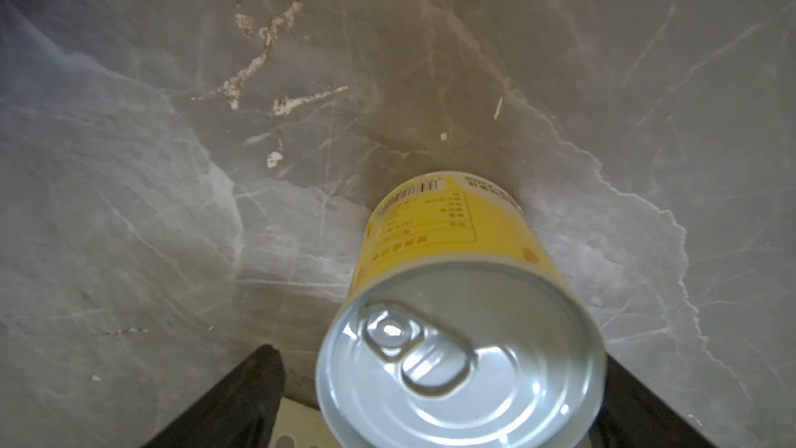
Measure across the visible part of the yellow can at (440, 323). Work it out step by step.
True span ≈ 6.4 cm
Edges: (333, 323), (594, 323)
Span in the image = 594 - 333 = 261 px
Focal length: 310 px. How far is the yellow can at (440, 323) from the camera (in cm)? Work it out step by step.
Distance from the camera = focal length * true span / span in the image = 310 * 6.4 / 261 = 7.6 cm
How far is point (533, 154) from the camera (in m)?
0.13
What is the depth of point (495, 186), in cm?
12.8
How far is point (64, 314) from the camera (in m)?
0.15
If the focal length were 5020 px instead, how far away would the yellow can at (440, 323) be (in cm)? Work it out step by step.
Distance from the camera = focal length * true span / span in the image = 5020 * 6.4 / 261 = 123.1 cm
